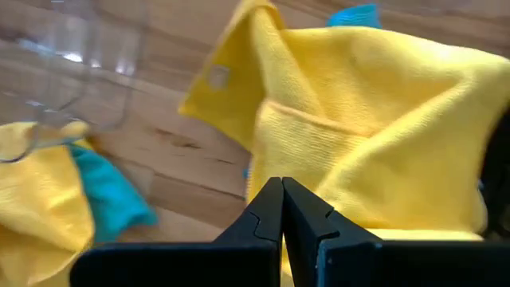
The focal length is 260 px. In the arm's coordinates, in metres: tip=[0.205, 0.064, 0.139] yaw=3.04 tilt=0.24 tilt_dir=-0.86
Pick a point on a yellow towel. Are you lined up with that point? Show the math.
Yellow towel: pixel (362, 108)
Spot straight below the gripper: (294, 146)
Error right in the picture ≈ 0.049 m
Error up in the picture ≈ 0.029 m
Picture right, in the arm's axes = (cos(yaw), sin(yaw)) = (cos(3.04), sin(3.04)) = (-0.995, 0.101)
Picture up, in the arm's axes = (-sin(yaw), cos(yaw)) = (-0.101, -0.995)
Move = error right · picture right + error up · picture up = 0.049 · (-0.995, 0.101) + 0.029 · (-0.101, -0.995) = (-0.052, -0.024) m
New position = tip + move = (0.205, 0.064) + (-0.052, -0.024) = (0.153, 0.040) m
Length of the move = √((-0.052)² + (-0.024)²) = 0.057 m
Lined up (within 0.02 m)? 0.057 ≥ 0.02, so no
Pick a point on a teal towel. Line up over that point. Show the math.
Teal towel: pixel (360, 15)
Spot straight below the gripper: (294, 146)
Error right in the picture ≈ 0.048 m
Error up in the picture ≈ 0.100 m
Picture right, in the arm's axes = (cos(yaw), sin(yaw)) = (cos(3.04), sin(3.04)) = (-0.995, 0.101)
Picture up, in the arm's axes = (-sin(yaw), cos(yaw)) = (-0.101, -0.995)
Move = error right · picture right + error up · picture up = 0.048 · (-0.995, 0.101) + 0.100 · (-0.101, -0.995) = (-0.058, -0.095) m
New position = tip + move = (0.205, 0.064) + (-0.058, -0.095) = (0.147, -0.031) m
Length of the move = √((-0.058)² + (-0.095)²) = 0.111 m
Lined up before moving (within 0.02 m)? 0.111 ≥ 0.02, so no
